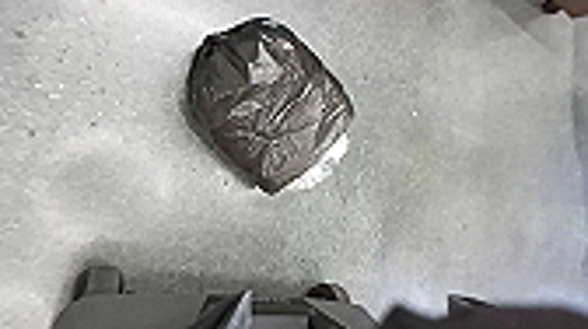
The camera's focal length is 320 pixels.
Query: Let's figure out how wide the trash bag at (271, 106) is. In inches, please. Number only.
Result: 14.2
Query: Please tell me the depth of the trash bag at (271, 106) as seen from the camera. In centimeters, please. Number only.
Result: 63.9
